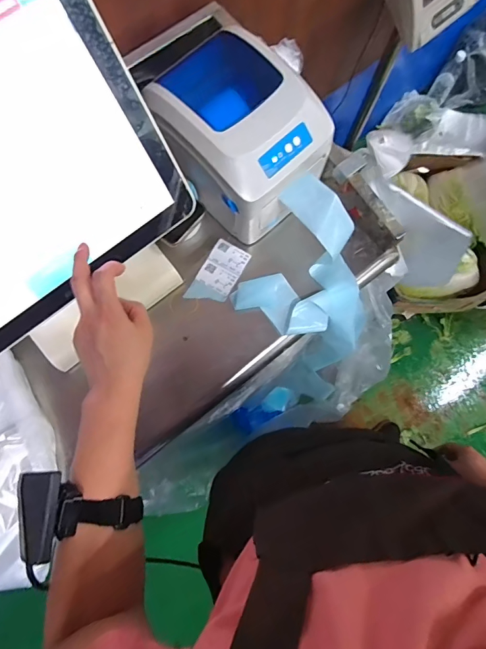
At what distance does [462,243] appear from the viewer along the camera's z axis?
718 mm

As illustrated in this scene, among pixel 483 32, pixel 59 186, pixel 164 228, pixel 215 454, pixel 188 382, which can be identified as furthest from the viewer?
pixel 483 32

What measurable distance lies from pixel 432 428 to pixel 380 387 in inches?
8.46

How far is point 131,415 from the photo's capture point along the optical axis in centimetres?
38.4

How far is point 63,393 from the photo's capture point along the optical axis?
24.18 inches

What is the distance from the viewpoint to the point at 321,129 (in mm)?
521

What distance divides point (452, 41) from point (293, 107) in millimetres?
1265

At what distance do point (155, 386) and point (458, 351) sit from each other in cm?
114.9

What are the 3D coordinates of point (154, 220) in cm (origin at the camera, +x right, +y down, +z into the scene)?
(-10.8, -12.6, 47.3)

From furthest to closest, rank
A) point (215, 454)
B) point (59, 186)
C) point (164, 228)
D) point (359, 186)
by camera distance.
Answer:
point (215, 454), point (359, 186), point (164, 228), point (59, 186)

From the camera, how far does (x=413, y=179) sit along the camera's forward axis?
1176 mm

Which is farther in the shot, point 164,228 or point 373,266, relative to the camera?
point 373,266

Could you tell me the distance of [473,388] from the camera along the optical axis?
135.1cm

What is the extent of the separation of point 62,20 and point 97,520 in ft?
1.43

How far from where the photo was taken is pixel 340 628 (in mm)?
192

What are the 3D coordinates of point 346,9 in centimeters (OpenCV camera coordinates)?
(22.4, -68.3, 84.2)

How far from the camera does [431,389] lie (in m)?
1.35

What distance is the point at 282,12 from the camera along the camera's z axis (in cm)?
75.7

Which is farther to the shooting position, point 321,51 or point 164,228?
point 321,51

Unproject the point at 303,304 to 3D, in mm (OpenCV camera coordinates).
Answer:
(94, -31, 596)

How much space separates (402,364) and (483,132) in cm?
96.5

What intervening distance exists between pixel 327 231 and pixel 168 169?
0.23 meters

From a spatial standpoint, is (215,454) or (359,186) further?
(215,454)
